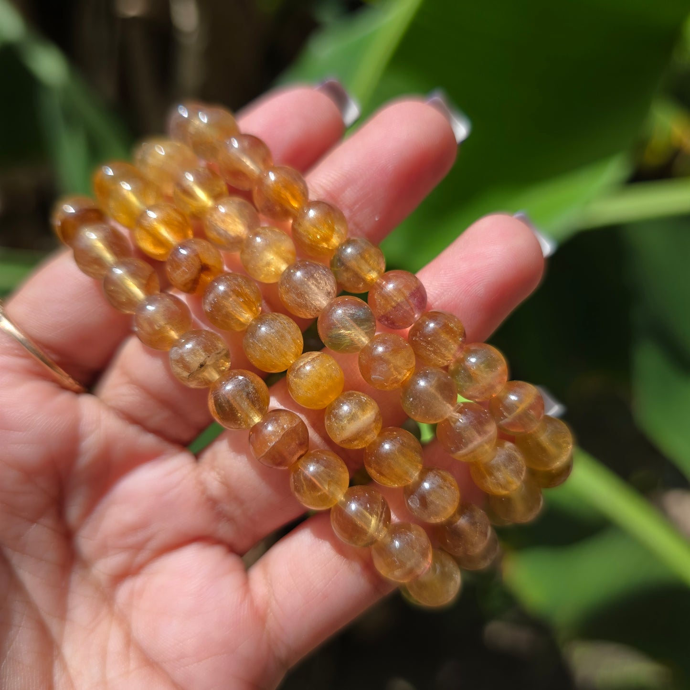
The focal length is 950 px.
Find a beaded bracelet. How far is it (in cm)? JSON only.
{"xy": [318, 376], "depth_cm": 12.8}
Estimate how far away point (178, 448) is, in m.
0.143
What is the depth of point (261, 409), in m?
0.130
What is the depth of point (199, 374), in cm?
13.1
